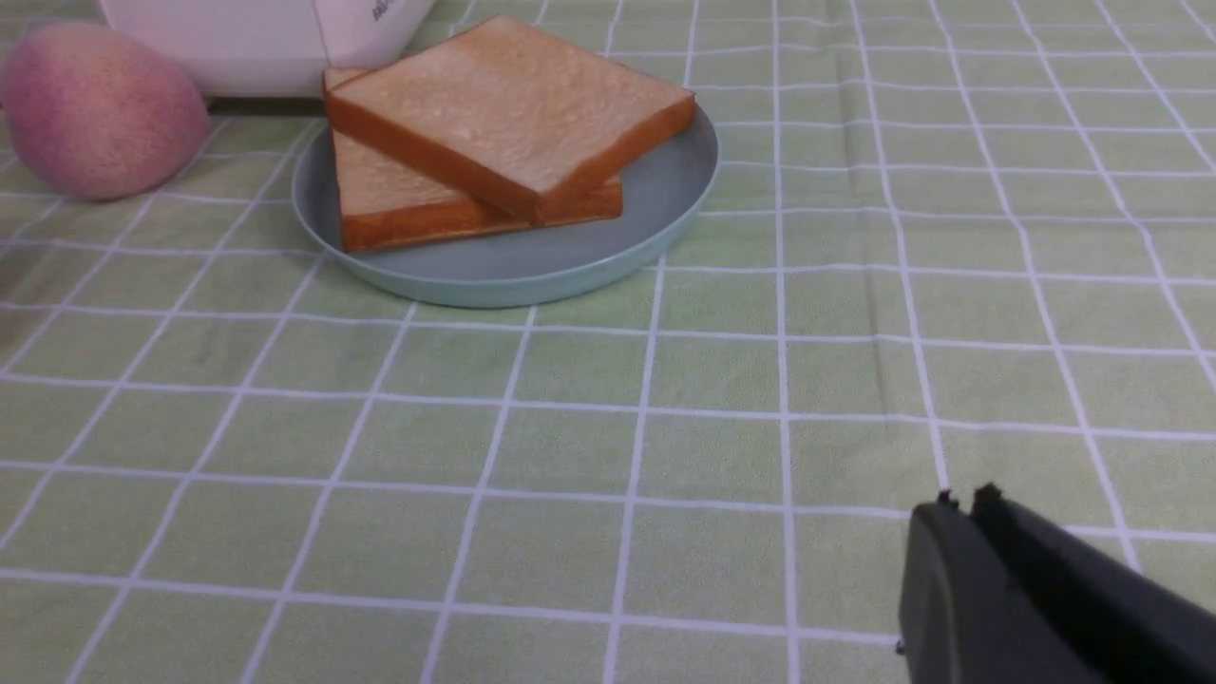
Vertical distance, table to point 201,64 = 4.0 cm
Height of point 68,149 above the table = 3.8 cm
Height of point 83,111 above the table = 5.2 cm
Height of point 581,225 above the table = 0.0 cm
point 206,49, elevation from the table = 4.7 cm
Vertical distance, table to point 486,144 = 4.0 cm
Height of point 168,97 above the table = 4.3 cm
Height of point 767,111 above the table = 0.0 cm
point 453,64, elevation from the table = 4.5 cm
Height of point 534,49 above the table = 4.1 cm
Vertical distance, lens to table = 21.6 cm
